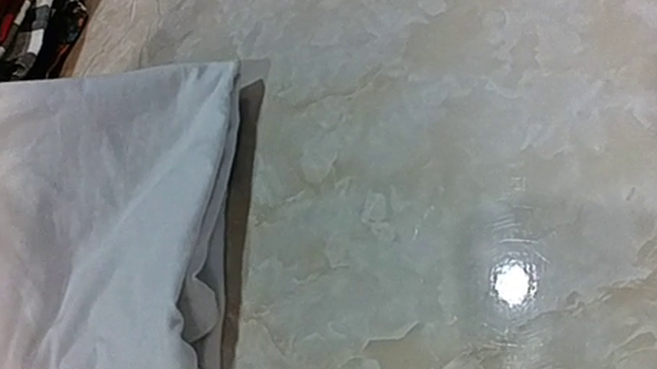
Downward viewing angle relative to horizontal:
51 deg
